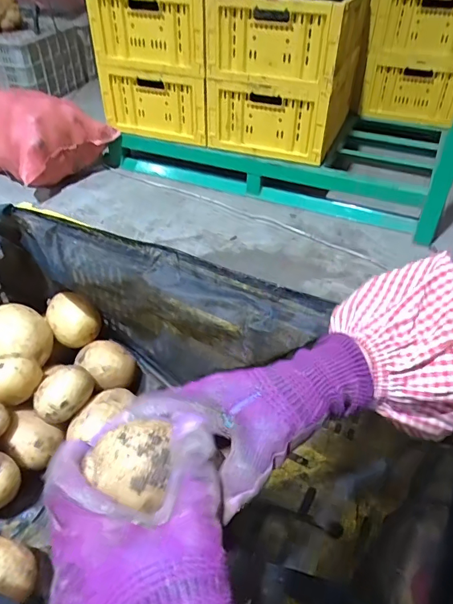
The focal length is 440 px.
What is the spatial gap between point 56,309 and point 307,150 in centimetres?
113.9

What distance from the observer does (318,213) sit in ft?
5.10

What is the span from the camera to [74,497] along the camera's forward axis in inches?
8.85

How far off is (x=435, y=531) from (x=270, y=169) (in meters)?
1.36

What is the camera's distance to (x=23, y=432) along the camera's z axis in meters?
0.52

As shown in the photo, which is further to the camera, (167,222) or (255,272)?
(167,222)

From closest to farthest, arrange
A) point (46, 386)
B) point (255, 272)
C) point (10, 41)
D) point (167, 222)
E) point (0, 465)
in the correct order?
point (0, 465) < point (46, 386) < point (255, 272) < point (167, 222) < point (10, 41)

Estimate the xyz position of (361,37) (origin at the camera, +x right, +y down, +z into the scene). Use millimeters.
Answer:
(542, -1062, 1773)

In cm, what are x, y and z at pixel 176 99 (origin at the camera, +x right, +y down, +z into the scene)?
(-16.8, -67.9, 149.6)

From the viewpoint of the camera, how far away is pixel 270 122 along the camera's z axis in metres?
1.47

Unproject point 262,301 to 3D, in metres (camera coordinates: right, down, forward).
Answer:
(0.037, 0.000, 0.450)

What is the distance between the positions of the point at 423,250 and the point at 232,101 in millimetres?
780

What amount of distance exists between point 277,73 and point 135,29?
46.1 cm

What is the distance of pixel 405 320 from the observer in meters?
0.30

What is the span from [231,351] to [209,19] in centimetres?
116.8

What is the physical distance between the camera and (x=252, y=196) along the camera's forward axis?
1.60m

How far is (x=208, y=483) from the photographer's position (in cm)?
22.5

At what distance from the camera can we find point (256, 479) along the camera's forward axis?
0.793 feet

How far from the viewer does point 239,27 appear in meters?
1.30

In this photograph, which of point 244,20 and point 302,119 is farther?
point 302,119

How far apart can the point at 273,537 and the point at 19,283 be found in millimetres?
465

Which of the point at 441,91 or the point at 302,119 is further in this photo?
the point at 441,91

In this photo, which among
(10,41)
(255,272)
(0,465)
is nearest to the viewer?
(0,465)
